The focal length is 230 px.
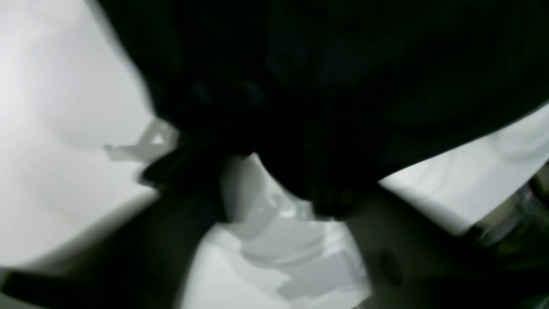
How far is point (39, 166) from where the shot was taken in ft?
0.586

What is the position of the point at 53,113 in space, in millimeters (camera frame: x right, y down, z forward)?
(-156, -30, 159)

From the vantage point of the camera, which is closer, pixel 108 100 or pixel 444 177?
pixel 108 100

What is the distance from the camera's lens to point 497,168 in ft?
0.756

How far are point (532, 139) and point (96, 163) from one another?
384 mm

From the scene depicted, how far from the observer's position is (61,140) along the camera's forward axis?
0.557 ft

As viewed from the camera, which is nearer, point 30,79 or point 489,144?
point 30,79

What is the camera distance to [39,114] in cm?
15.8

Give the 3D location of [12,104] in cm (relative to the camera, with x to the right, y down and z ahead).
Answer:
(-17.9, -3.5, 15.2)

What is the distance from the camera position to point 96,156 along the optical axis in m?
0.178

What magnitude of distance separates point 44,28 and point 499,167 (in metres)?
0.380

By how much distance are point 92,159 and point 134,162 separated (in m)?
0.033

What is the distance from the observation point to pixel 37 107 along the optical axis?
155 millimetres

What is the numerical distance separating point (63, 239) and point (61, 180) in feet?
0.233

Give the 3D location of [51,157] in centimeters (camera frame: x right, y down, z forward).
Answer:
(-17.4, 0.0, 17.6)

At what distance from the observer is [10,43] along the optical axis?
0.441 ft

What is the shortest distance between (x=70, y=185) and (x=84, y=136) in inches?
2.01

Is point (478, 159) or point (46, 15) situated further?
point (478, 159)

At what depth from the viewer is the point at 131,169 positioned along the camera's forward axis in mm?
184

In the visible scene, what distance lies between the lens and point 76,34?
13.5 cm

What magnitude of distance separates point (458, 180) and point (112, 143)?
31.2 cm
